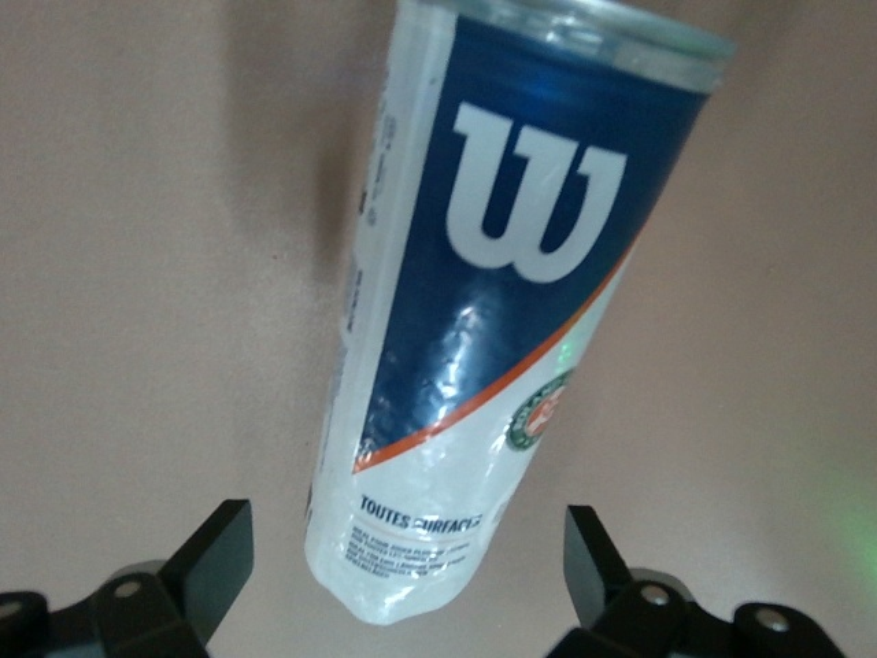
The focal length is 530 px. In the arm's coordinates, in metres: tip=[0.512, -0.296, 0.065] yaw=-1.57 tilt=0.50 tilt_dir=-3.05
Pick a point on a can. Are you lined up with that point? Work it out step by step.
Can: pixel (537, 117)
Going straight down, the gripper lands at: (409, 532)
Error right in the picture: about 0.029 m
Error up in the picture: about 0.122 m
Picture right, in the arm's axes = (cos(yaw), sin(yaw)) = (cos(-1.57), sin(-1.57)) = (0.001, -1.000)
Picture up, in the arm's axes = (-sin(yaw), cos(yaw)) = (1.000, 0.001)
Move = error right * picture right + error up * picture up = 0.029 * (0.001, -1.000) + 0.122 * (1.000, 0.001) = (0.122, -0.029) m
Goal = tip + move = (0.512, -0.296) + (0.122, -0.029) = (0.634, -0.325) m
Length of the move = sqrt(0.122^2 + (-0.029)^2) = 0.125 m
Lined up (within 0.02 m)? 0.125 >= 0.02, so no
